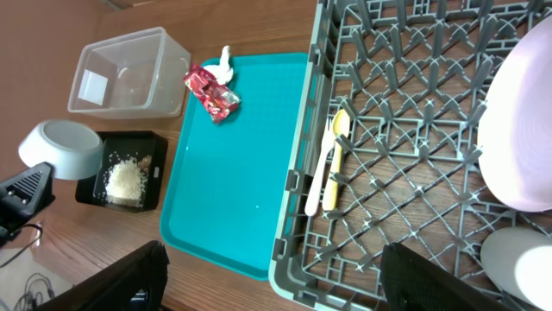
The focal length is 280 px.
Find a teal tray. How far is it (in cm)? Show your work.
Location: (222, 199)
Endpoints: (211, 262), (249, 56)
Apparent span = √((249 - 211)² + (262 - 56)²) = 209 px
True span ≈ 41.6 cm
Depth = focal length · true span / apparent span = 280 · 41.6 / 209 = 55.7 cm
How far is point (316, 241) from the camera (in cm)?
43.6
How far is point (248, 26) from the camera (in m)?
0.62
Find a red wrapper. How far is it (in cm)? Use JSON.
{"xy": [219, 99], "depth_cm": 55.5}
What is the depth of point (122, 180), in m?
0.70
